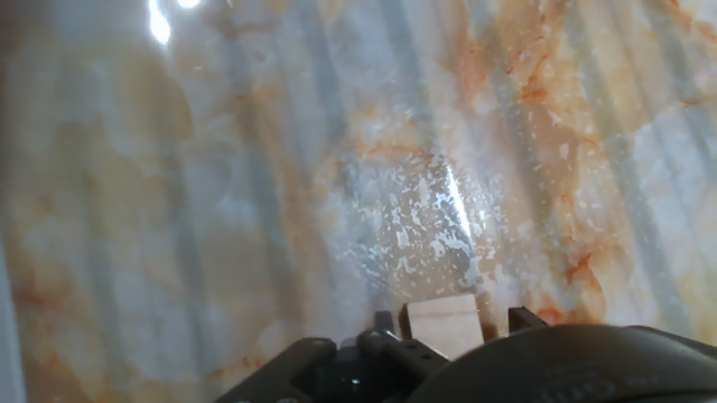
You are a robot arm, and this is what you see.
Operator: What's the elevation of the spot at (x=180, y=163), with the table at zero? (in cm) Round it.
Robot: 0 cm
